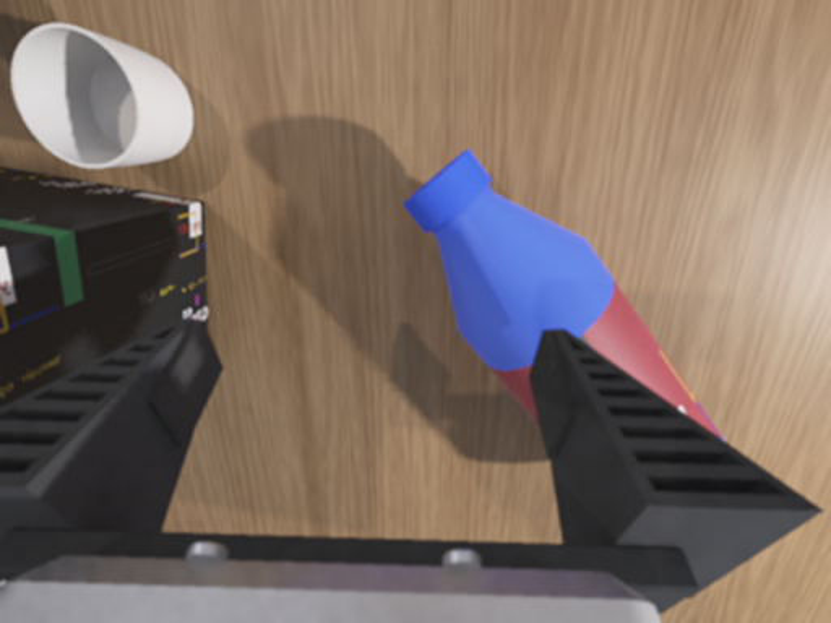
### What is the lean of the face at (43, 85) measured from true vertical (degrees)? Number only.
1

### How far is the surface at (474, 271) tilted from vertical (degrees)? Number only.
56

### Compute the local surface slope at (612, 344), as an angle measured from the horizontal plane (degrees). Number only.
29

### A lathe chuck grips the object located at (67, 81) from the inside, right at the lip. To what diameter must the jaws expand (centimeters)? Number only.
4.2

